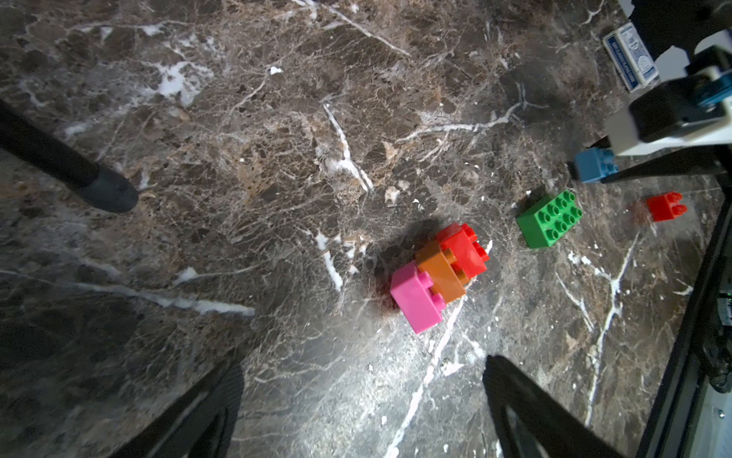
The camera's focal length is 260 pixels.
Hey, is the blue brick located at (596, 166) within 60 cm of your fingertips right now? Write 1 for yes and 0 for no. 1
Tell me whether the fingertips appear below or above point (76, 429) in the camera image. above
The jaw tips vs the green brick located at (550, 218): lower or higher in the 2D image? lower
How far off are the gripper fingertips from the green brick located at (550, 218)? 23.1 cm
